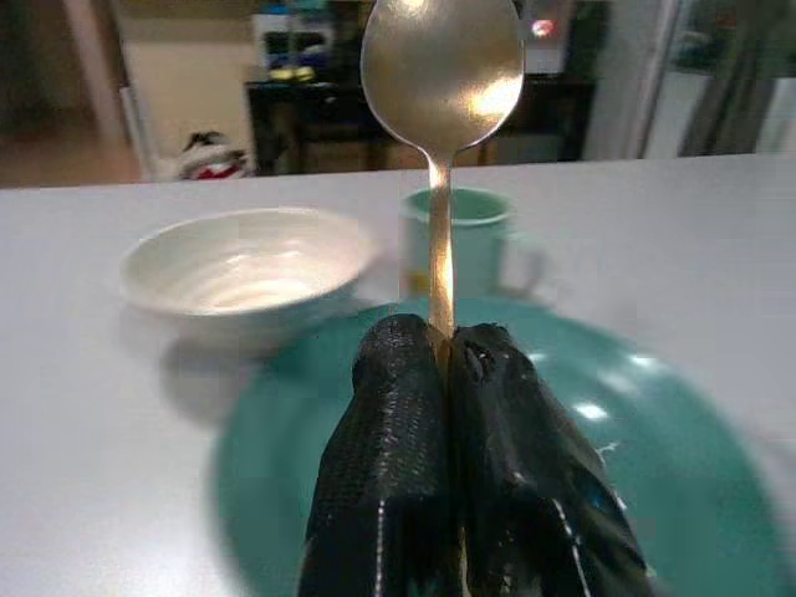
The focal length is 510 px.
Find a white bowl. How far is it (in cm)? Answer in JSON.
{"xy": [241, 279], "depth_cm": 35.7}
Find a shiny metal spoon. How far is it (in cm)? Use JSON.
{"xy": [443, 62], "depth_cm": 12.4}
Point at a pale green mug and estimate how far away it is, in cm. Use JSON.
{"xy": [485, 233], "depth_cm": 33.2}
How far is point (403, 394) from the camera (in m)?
0.07
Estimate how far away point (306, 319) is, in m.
0.27
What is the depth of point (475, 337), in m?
0.08
